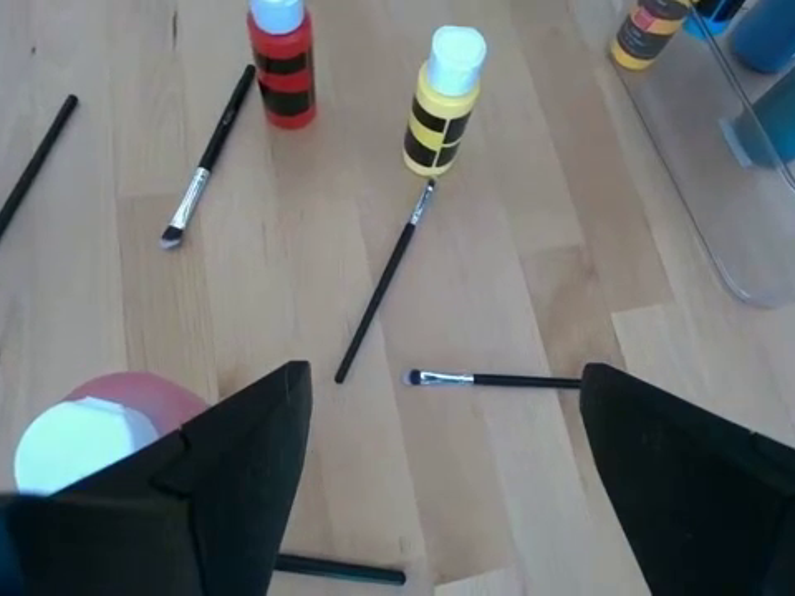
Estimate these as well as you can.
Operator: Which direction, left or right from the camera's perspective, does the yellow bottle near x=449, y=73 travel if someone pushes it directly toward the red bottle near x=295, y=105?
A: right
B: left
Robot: B
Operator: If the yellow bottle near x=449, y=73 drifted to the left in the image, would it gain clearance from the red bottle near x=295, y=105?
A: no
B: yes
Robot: A
